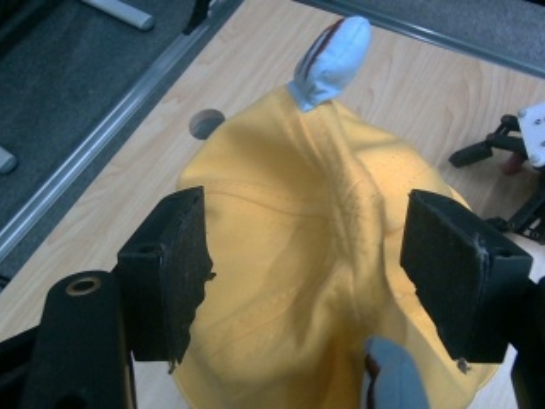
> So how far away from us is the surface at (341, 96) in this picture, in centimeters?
The camera sees the surface at (341, 96) at a depth of 48.4 centimeters.
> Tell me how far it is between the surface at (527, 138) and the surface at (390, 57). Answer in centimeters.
The estimated distance from the surface at (390, 57) to the surface at (527, 138) is 25.1 centimeters.
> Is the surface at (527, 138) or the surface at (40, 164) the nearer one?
Between the surface at (527, 138) and the surface at (40, 164), the one closer to the camera is the surface at (527, 138).
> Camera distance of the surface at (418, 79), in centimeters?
The depth of the surface at (418, 79) is 48.2 centimeters.
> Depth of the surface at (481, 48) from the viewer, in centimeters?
The surface at (481, 48) lies at roughly 124.5 centimeters from the camera.
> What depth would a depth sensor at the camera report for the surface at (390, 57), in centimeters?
The depth of the surface at (390, 57) is 50.1 centimeters.
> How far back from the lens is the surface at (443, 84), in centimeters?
The surface at (443, 84) appears at a camera distance of 47.4 centimeters.
